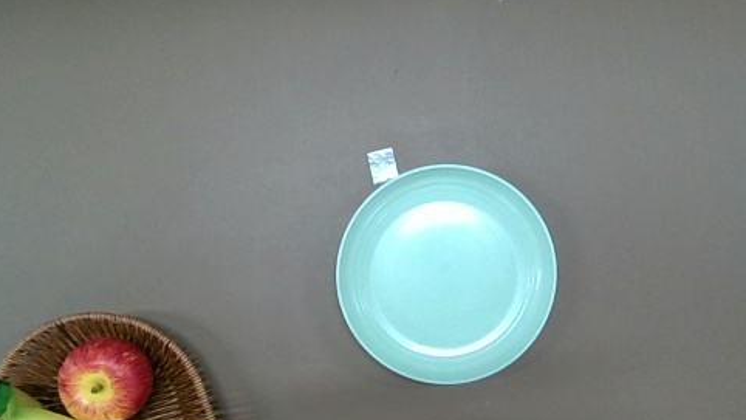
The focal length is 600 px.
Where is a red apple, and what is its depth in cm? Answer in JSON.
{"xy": [106, 374], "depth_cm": 49.5}
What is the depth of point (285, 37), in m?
0.545
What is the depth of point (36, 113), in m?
0.549
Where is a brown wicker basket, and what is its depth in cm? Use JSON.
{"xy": [178, 406], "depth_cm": 55.4}
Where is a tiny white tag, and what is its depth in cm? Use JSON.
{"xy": [381, 161], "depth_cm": 55.3}
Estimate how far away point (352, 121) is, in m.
0.551
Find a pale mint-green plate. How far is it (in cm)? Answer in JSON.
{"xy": [446, 254], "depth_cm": 55.4}
